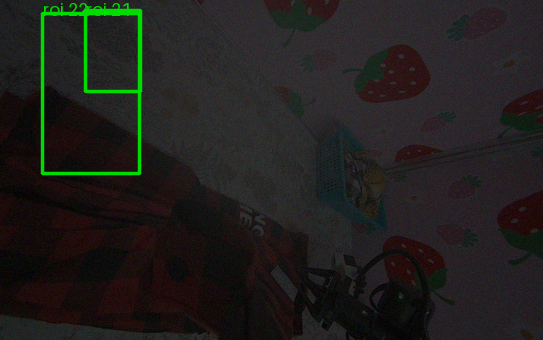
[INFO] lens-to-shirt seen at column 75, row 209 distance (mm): 246
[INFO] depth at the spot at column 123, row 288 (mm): 254
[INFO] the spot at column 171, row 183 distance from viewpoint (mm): 337
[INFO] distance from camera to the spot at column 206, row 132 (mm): 435
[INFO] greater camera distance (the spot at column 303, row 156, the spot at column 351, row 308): spot at column 303, row 156
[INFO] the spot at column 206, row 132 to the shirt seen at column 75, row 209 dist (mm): 244
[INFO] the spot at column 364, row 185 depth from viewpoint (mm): 814
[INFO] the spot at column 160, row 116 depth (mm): 368
